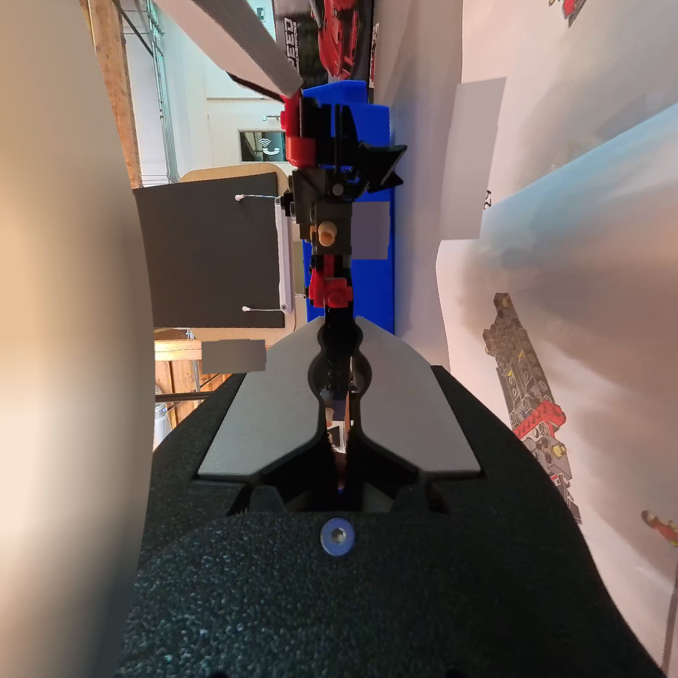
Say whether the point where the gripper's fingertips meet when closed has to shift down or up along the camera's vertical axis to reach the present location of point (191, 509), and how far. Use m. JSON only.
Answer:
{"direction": "down", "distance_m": 0.043}

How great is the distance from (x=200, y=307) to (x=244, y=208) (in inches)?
8.65

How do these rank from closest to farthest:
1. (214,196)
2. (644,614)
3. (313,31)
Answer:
(644,614)
(313,31)
(214,196)

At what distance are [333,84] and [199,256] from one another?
40.7 centimetres

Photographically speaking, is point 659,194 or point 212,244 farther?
point 212,244

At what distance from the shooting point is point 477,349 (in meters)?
0.15

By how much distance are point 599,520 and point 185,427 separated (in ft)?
0.40

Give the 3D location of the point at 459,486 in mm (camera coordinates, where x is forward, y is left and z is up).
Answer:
(61, -26, -32)

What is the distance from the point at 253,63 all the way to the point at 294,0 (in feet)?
1.73

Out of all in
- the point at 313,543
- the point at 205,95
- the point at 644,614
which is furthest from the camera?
the point at 205,95

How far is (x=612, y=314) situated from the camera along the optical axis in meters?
0.08

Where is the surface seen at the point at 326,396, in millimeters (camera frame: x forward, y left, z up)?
(126, 6, -25)

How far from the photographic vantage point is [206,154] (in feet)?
13.94

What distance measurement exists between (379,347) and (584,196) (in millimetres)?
77

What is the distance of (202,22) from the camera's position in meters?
0.07

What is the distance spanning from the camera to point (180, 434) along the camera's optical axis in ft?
0.24

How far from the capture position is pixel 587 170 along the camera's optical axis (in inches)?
3.36

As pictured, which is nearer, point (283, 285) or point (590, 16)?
point (590, 16)

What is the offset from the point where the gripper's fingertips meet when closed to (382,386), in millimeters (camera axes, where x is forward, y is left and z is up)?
(-57, -14, -23)

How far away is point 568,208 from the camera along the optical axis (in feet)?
0.30

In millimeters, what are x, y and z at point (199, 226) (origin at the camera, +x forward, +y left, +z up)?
(564, 276, 224)

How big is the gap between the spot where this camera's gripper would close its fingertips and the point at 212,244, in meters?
0.52

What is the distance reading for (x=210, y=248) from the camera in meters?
0.57

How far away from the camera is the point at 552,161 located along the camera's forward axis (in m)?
0.10

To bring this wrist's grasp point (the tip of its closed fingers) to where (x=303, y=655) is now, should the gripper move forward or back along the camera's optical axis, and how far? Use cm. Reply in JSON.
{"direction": "back", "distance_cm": 10.6}

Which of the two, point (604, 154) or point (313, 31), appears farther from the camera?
point (313, 31)

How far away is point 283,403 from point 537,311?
0.10 meters
